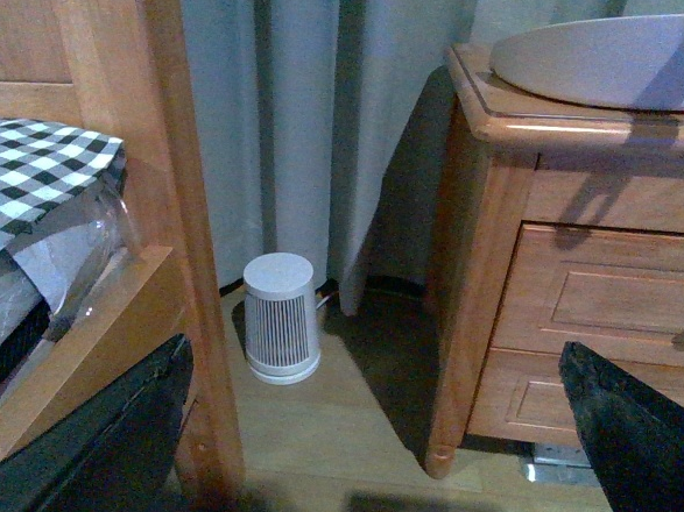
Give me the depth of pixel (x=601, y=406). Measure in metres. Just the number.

0.087

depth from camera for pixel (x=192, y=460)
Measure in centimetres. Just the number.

53.0

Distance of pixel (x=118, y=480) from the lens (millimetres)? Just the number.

75

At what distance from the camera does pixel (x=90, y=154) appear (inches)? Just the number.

10.9

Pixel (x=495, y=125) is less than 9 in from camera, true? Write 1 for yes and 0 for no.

0

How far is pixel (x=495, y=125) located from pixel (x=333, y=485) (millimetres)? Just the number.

522

